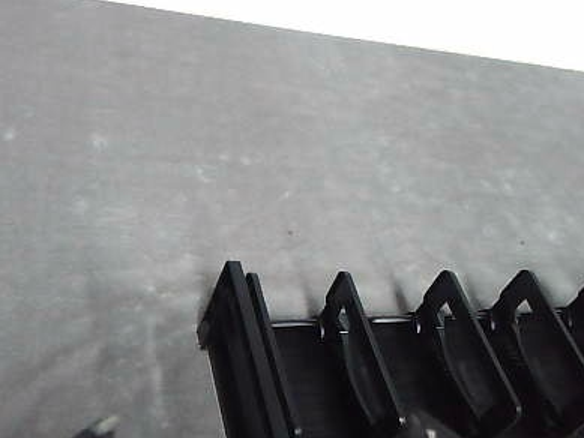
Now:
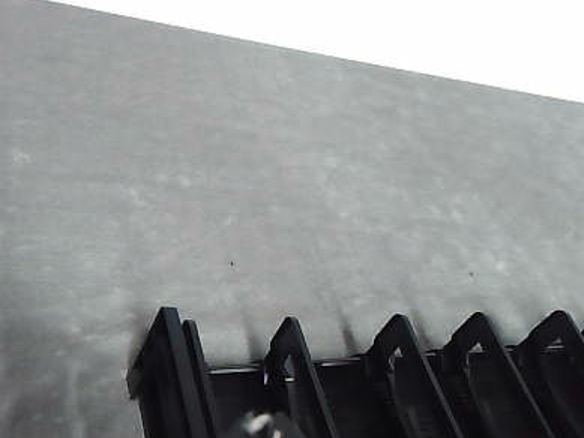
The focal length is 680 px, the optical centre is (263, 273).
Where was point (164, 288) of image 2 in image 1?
[229, 254]
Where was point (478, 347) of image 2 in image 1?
[525, 304]
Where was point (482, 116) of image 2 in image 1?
[535, 94]
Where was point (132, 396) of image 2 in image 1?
[203, 346]
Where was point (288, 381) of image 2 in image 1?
[343, 334]
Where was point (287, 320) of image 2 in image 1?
[341, 274]
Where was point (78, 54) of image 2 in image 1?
[147, 50]
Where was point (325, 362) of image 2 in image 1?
[377, 318]
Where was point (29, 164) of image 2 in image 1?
[106, 147]
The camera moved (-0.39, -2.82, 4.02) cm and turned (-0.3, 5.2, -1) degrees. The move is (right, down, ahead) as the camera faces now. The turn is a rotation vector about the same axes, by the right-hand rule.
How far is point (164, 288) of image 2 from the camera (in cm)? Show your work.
In image 1: (229, 254)
Lens distortion: small
Corrected for the turn = (229, 254) rotated by (0.3, -5.2, 1) degrees = (167, 249)
Disparity in y = 249 - 288 = -39 px
Pixels from centre = 249 - 273 = -24 px
Depth = (focal length · move down - pixels from centre · move ahead) / disparity = (680 · (-2.82) - (-24) · 4.02) / (-39) = (-1917.6 - (-96.48)) / (-39) = -1821.12 / (-39) = 46.7 cm
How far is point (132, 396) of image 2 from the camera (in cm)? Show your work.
In image 1: (203, 346)
Lens distortion: small
Corrected for the turn = (203, 346) rotated by (0.3, -5.2, 1) degrees = (139, 342)
Disparity in y = 342 - 396 = -54 px
Pixels from centre = 342 - 273 = 69 px
Depth = (focal length · move down - pixels from centre · move ahead) / disparity = (680 · (-2.82) - 69 · 4.02) / (-54) = (-1917.6 - 277.38) / (-54) = -2194.98 / (-54) = 40.6 cm
